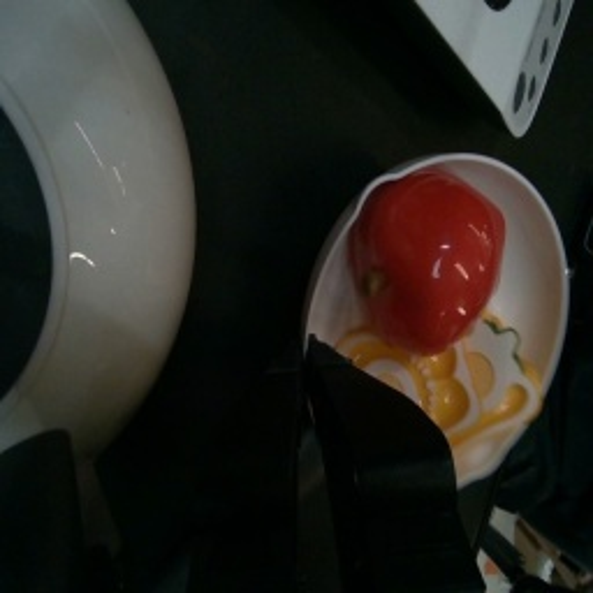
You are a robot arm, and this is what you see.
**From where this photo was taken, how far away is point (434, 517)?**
It's about 0.07 m away.

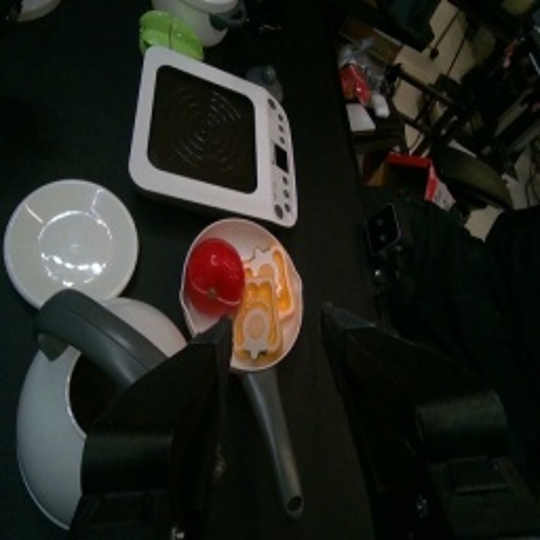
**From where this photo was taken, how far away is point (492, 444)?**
It's about 0.07 m away.

